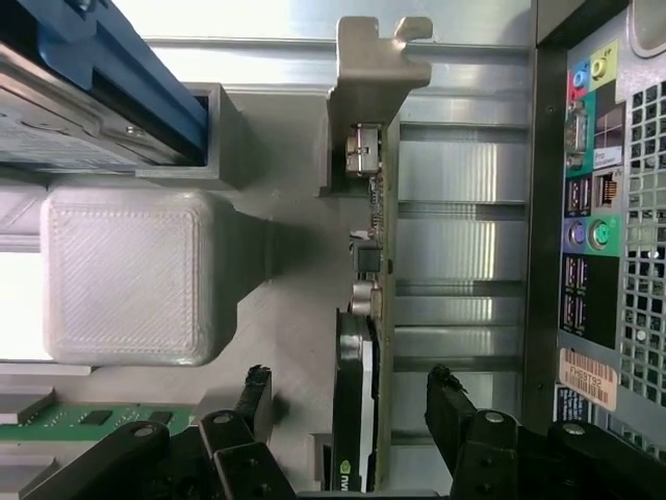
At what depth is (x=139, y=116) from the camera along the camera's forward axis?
111 millimetres

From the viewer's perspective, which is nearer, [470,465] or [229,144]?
[470,465]

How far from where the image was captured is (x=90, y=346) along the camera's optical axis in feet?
0.207

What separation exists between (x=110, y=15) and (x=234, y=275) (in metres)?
0.065

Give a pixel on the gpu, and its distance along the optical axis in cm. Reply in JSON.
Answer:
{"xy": [374, 261], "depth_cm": 13.1}

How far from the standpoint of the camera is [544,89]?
193 mm

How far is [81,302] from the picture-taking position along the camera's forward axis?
63 millimetres

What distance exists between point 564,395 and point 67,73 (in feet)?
0.753

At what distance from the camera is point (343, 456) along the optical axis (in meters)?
0.133

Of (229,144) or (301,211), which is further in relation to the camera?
(301,211)

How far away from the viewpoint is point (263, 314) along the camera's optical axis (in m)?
0.205

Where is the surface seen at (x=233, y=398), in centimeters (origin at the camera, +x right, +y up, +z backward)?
(-4.9, -7.1, -20.1)

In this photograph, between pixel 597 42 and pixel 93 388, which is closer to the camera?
pixel 597 42

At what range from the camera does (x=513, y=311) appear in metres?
0.213

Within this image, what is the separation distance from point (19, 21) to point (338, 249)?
15.3cm

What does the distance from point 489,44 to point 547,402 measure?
18.1 cm

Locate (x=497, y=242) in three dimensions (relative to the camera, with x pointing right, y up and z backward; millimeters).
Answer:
(86, 6, -211)

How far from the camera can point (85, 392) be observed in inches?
7.98
